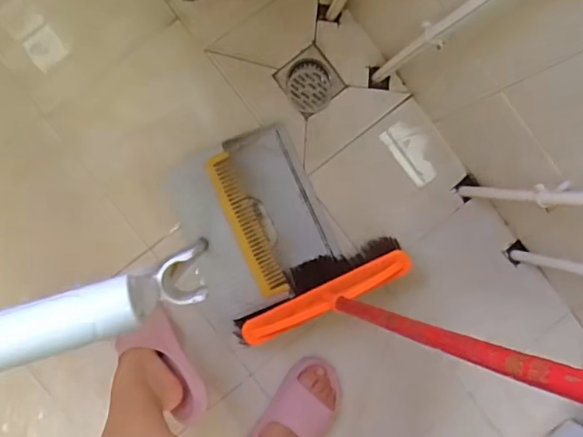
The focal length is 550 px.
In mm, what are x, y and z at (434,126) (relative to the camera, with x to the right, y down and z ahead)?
(273, -177, 1061)

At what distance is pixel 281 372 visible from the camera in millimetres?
1058

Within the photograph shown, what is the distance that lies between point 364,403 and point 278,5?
77.1cm

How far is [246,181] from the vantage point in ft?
3.310

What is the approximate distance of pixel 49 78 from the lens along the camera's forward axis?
96.0cm

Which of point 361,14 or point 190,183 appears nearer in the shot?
point 190,183

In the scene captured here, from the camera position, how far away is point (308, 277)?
1024 mm

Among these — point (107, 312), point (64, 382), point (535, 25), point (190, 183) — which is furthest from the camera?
point (64, 382)

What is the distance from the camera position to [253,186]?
39.89 inches

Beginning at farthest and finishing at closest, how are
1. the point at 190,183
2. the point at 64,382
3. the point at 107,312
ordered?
the point at 64,382 → the point at 190,183 → the point at 107,312

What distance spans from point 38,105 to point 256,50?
1.303 feet

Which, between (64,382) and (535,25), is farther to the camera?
(64,382)

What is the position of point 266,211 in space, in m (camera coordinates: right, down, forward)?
(-0.047, -0.012, 1.020)

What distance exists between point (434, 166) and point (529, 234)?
228 mm

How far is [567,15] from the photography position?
60.9cm

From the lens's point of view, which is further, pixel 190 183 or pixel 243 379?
pixel 243 379

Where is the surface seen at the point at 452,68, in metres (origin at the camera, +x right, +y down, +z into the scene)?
(0.257, -0.239, 0.884)

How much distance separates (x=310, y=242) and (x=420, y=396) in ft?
1.211

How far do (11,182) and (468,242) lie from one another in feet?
2.836

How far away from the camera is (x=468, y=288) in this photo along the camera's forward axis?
3.722 feet

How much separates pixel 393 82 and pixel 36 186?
2.229ft

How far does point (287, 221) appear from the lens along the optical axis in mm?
1027

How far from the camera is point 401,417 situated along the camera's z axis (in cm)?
107.0
